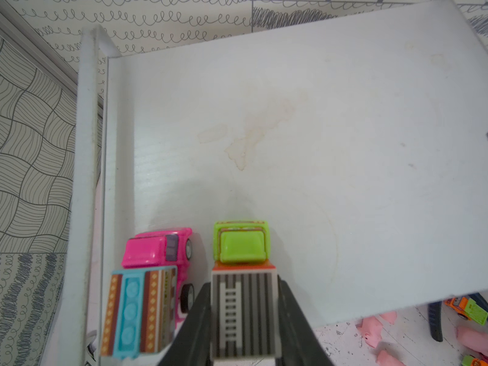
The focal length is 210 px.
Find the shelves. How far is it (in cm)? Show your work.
Location: (336, 143)
Opposite edges: (289, 27), (342, 321)
Span in pixels = √((342 − 289)² + (321 − 27)²) = 299 px
Real span ≈ 19.5 cm
Depth = focal length × real span ÷ span in pixels = 210 × 19.5 ÷ 299 = 13.7 cm
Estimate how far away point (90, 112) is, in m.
0.12
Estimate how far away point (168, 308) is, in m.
0.09
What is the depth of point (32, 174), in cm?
39.5
